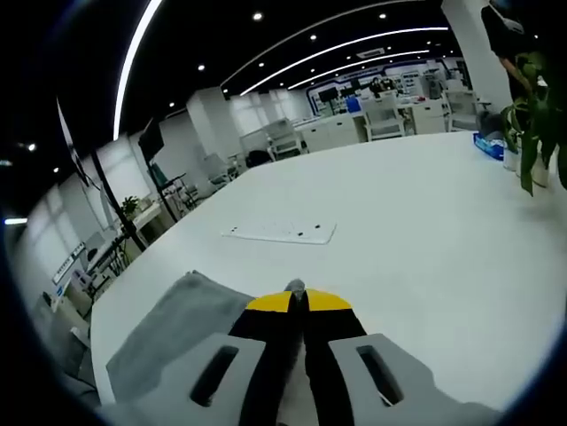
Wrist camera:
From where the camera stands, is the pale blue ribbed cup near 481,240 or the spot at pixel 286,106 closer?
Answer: No pale blue ribbed cup in view, so I can't say.
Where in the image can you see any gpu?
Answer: I can't tell, because I don't see any gpu.
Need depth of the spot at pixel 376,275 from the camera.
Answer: Relative to the camera, the spot at pixel 376,275 sits at a depth of 7.9 in.
